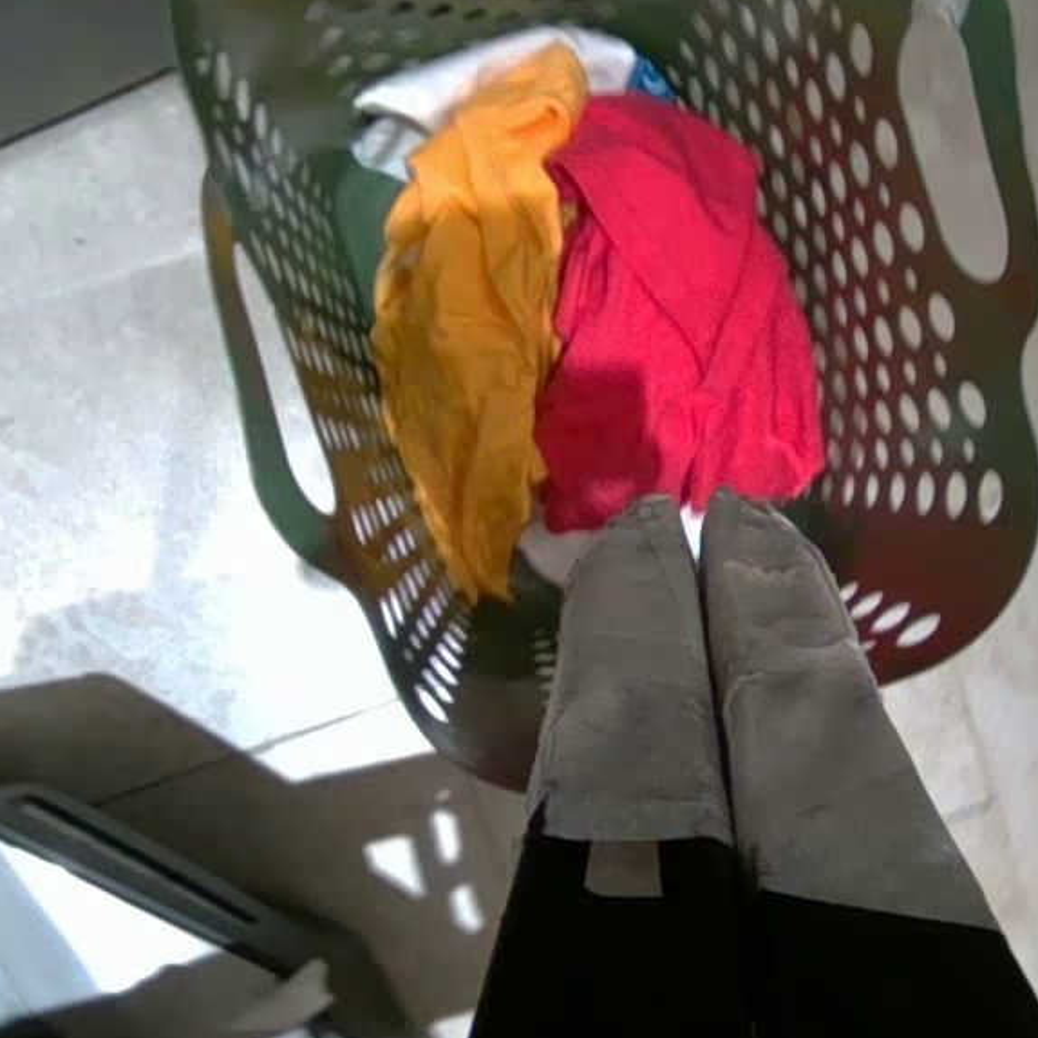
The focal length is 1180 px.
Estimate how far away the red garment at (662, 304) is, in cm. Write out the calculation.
Real span: about 12.6 cm
Endpoints: (555, 317), (790, 290)
Apparent span = sqrt((790 - 555)^2 + (317 - 290)^2) = 237 px
Depth = focal length * real span / apparent span = 1180 * 12.6 / 237 = 62.7 cm
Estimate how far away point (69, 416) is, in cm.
72.1
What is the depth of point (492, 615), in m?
0.644
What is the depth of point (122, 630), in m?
0.732
